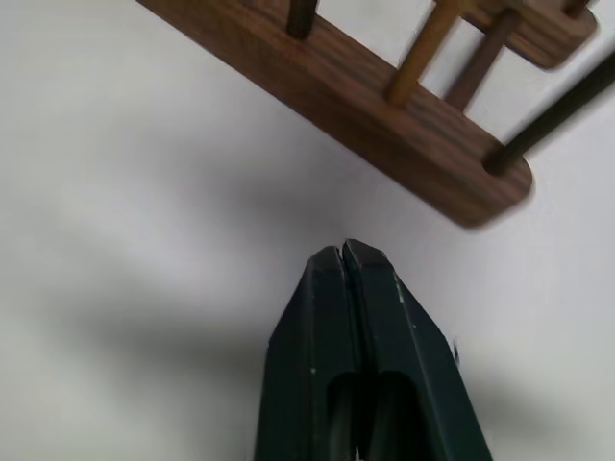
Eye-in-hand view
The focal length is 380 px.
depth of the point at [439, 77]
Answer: The point at [439, 77] sits 147mm from the camera.
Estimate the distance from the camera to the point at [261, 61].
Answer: The camera is separated from the point at [261, 61] by 126mm.
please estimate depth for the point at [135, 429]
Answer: The point at [135, 429] has a depth from the camera of 92mm.
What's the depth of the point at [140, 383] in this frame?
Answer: Along the camera's viewing axis, the point at [140, 383] is 96mm out.
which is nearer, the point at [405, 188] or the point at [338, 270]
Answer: Out of the point at [405, 188] and the point at [338, 270], closest to the camera is the point at [338, 270].
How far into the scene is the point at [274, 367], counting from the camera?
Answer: The point at [274, 367] lies at roughly 61mm from the camera.
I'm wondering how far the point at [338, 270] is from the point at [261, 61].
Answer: distance from the point at [261, 61] to the point at [338, 270] is roughly 83mm
